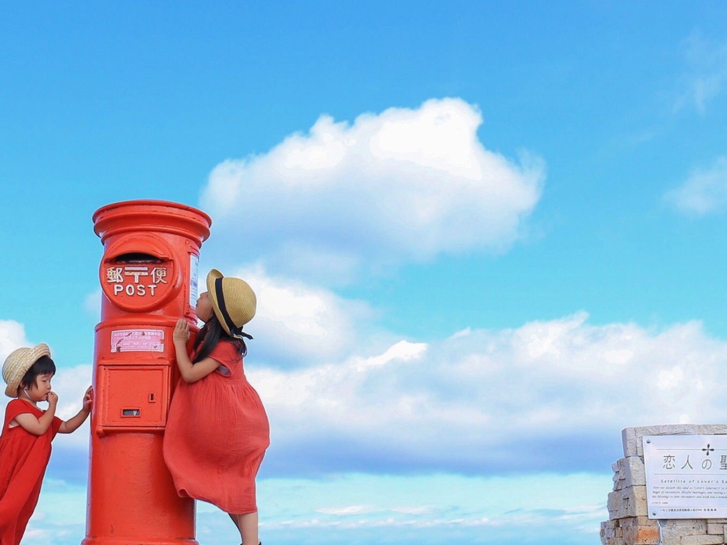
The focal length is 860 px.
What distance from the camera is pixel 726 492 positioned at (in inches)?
291

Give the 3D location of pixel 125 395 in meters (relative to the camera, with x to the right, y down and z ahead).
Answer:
(-1.44, 0.74, 5.21)

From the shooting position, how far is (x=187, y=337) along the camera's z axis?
5281 millimetres

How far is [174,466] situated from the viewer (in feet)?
16.7

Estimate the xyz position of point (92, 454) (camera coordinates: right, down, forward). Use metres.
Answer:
(-1.68, 1.13, 5.33)

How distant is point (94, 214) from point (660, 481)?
5.15m

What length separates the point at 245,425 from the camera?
5.22 meters

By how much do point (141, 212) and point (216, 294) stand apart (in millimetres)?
741

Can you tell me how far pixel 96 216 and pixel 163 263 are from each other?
25.7 inches

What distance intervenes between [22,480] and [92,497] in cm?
43

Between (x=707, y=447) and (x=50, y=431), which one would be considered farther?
(x=707, y=447)

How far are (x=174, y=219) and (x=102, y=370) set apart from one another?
1.04 meters

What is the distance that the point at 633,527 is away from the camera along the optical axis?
7.55 meters

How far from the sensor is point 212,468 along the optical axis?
17.1 ft

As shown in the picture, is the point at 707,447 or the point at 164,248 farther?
the point at 707,447

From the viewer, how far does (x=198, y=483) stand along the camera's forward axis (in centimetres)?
512

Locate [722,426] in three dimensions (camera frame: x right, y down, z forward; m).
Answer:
(3.12, 1.34, 7.54)

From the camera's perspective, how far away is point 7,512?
5145 mm

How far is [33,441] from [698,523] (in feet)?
17.8

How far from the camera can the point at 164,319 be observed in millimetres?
5295

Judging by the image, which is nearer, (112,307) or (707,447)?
(112,307)
